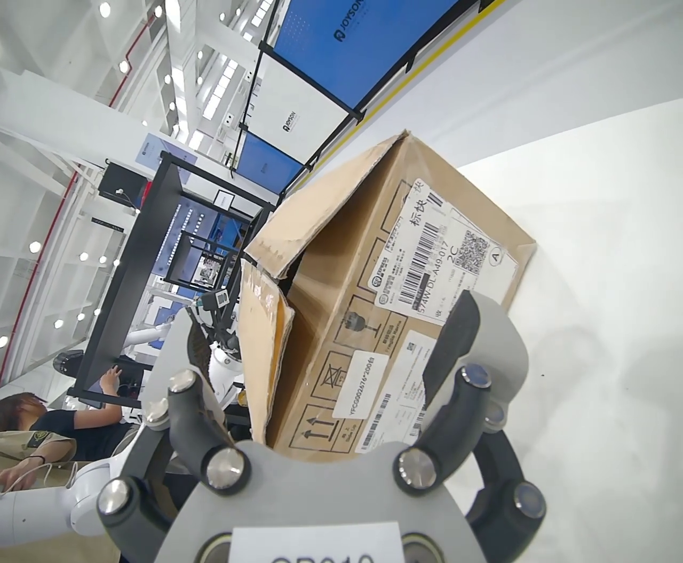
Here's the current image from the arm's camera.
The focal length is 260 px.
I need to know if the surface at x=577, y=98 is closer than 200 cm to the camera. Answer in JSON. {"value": true}
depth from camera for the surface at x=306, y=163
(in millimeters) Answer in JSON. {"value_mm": 3666}
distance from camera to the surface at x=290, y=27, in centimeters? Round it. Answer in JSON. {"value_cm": 193}
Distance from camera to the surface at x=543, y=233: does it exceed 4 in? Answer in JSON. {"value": true}
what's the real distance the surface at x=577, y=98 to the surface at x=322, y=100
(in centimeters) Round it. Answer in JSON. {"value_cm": 236}
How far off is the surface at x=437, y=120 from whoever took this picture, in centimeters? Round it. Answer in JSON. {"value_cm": 152}
